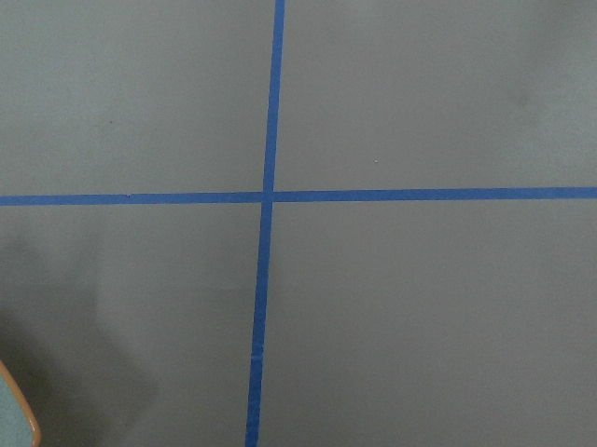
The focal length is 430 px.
How much distance separates the camera from the point at [298, 96]? Give it in cm. Return JSON. Answer: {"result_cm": 41.1}
does the point at [409, 165] sit closer to the lens than the point at [514, 380] does
Return JSON. Answer: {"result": false}
What distance is the point at [95, 402] from the camera at? Give it in cm. Return JSON. Answer: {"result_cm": 35.4}
depth check: the point at [37, 43] beyond the point at [583, 225]? Return JSON. Answer: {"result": true}
